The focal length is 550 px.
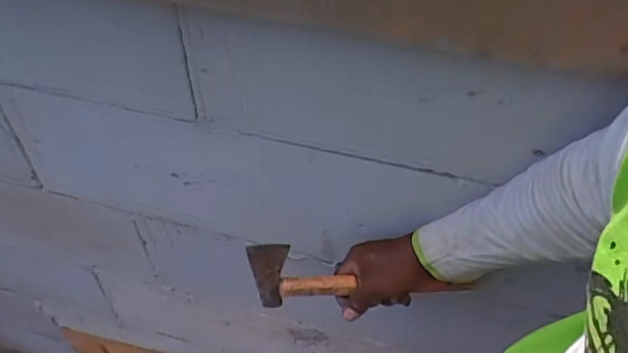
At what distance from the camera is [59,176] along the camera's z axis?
0.792 meters

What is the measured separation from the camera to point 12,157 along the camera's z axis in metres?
0.792

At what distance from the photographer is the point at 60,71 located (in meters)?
0.625

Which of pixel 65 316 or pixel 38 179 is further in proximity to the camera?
pixel 65 316

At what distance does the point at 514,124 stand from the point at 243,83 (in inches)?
10.50

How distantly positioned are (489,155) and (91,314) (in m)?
0.917

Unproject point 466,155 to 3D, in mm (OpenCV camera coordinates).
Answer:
(153, -21, 552)

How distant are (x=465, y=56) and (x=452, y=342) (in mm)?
544

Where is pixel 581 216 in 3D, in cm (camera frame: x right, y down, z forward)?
(22.0, 3.3, 45.1)

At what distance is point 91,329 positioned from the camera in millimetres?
1172

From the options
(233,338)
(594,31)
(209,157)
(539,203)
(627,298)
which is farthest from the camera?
(233,338)

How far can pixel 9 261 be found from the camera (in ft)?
3.545

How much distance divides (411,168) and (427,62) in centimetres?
14.3

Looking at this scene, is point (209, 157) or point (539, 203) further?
point (209, 157)

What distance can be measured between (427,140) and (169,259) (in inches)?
20.02

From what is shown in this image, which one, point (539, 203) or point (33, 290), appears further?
point (33, 290)

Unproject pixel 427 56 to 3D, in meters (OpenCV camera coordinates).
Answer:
(0.096, -0.102, 0.467)

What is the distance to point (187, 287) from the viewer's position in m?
0.939

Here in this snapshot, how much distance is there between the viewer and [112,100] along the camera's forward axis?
2.103 ft

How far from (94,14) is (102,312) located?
2.465 ft

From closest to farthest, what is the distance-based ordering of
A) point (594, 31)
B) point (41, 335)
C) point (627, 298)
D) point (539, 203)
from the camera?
point (627, 298) → point (594, 31) → point (539, 203) → point (41, 335)

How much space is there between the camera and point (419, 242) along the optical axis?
1.921ft

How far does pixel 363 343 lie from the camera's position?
3.033ft
